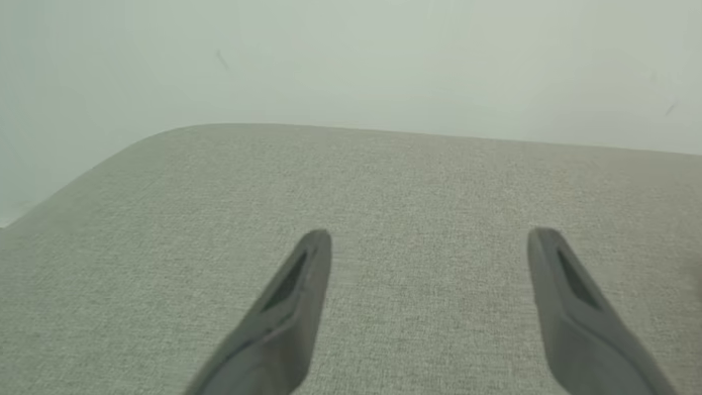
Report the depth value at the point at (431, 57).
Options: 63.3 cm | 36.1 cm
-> 63.3 cm
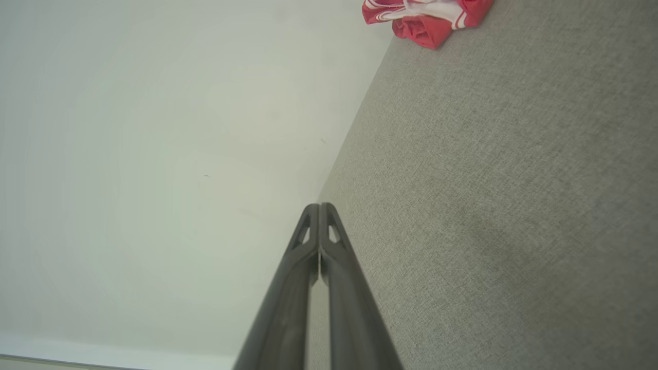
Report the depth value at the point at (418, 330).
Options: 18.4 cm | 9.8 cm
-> 18.4 cm
